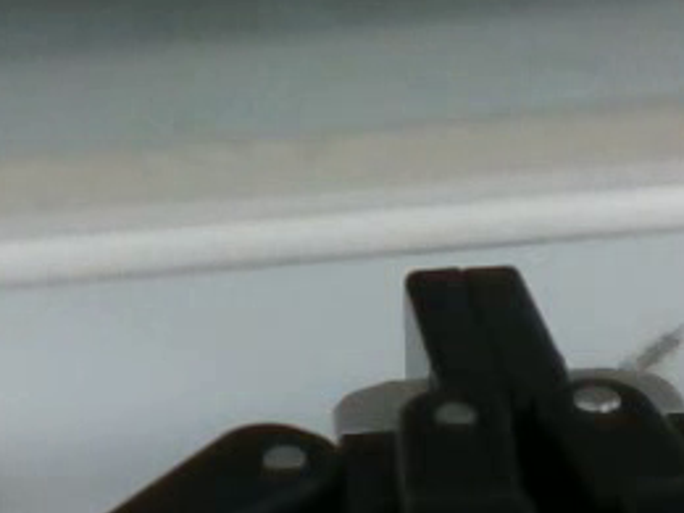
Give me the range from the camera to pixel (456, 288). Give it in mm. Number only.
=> 184
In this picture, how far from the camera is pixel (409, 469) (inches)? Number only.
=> 5.3
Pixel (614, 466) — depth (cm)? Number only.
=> 13.8
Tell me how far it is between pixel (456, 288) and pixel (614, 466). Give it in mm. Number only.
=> 49
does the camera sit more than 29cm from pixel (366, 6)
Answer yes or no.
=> yes
